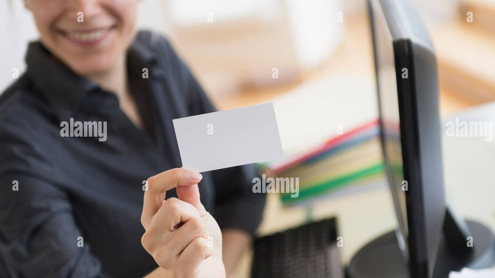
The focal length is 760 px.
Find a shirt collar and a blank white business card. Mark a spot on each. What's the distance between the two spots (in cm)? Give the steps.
Shirt collar: pixel (68, 80), depth ≈ 97.2 cm
Blank white business card: pixel (228, 138), depth ≈ 71.9 cm
Difference across the image ≈ 24.0 cm
Depth difference = 97.2 - 71.9 = 25.3 cm
Distance = sqrt(difference across the image^2 + depth difference^2) = sqrt(24.0^2 + 25.3^2) = 34.9 cm
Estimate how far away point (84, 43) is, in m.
0.956
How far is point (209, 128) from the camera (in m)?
0.715
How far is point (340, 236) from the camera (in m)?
1.099
